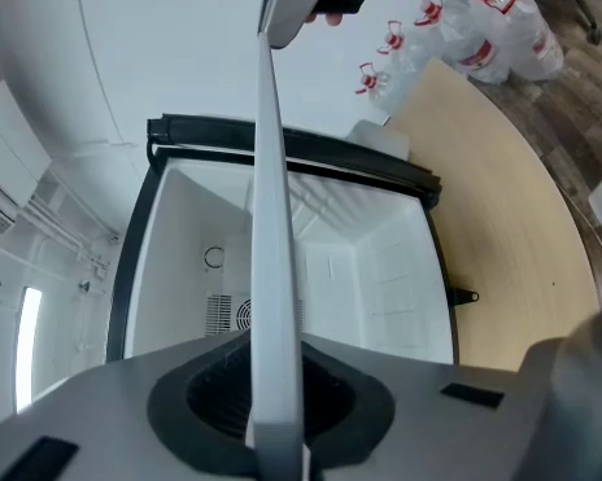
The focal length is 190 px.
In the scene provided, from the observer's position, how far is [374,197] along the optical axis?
320mm

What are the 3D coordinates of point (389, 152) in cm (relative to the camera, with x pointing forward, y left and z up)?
(30.0, -14.9, 14.1)

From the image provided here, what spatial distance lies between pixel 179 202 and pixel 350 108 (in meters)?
1.351

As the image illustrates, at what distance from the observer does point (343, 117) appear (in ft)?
4.034

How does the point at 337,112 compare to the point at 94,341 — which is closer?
the point at 337,112

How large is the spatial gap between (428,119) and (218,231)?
1.635 feet

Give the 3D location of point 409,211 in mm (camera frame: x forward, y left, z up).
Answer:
(354, -204, 51)

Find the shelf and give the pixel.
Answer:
(271, 230)

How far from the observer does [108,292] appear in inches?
79.42

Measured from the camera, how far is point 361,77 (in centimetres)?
96.9

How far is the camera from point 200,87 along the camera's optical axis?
3.340 feet

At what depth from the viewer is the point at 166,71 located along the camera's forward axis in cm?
84.1

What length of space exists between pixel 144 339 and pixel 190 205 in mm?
201

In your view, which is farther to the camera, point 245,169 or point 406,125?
point 406,125

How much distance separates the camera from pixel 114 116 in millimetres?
947

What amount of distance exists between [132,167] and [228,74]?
53.90 inches

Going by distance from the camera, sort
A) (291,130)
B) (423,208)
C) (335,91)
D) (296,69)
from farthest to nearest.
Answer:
(335,91) → (296,69) → (423,208) → (291,130)

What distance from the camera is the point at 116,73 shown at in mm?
692
